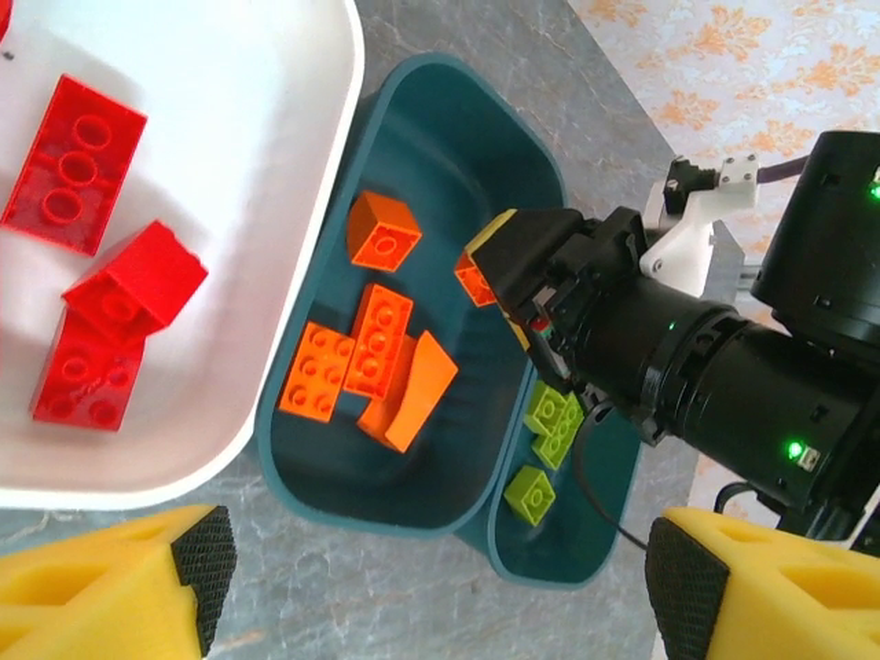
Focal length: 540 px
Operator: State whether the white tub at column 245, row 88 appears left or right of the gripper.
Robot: Looks like left.
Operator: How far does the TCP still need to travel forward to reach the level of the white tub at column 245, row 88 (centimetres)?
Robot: The white tub at column 245, row 88: 22.7 centimetres.
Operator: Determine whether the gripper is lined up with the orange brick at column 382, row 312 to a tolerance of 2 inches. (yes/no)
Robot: no
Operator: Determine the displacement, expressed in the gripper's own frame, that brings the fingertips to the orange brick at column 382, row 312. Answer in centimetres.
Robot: Measured from the fingertips in the gripper frame, the orange brick at column 382, row 312 lies 3.5 centimetres left, 6.0 centimetres down and 22.9 centimetres forward.
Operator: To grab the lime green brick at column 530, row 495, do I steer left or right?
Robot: My answer: right.
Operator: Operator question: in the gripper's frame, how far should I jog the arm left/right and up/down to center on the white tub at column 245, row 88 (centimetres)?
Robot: Aligning the claw with the white tub at column 245, row 88 in the gripper's own frame takes 10.0 centimetres left and 6.4 centimetres up.
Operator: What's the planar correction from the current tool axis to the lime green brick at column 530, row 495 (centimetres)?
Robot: It's 7.0 centimetres right and 22.7 centimetres down in the gripper's frame.
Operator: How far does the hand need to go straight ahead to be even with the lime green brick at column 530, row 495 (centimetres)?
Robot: 25.6 centimetres more.
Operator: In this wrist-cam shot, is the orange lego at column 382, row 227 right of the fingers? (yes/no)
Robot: no
